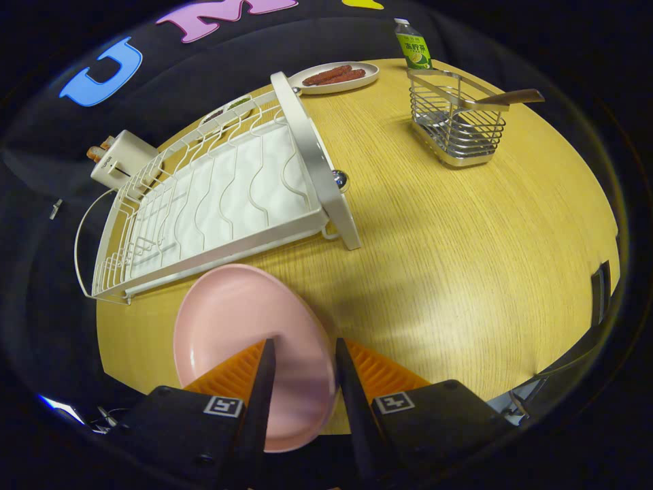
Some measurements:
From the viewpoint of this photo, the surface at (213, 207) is 262 millimeters away.
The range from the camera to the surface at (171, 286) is 237 millimeters.
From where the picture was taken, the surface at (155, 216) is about 311 millimeters away.
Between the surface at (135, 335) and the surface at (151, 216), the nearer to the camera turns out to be the surface at (135, 335).
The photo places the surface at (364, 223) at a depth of 188 millimeters.
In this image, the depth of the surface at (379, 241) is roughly 178 millimeters.
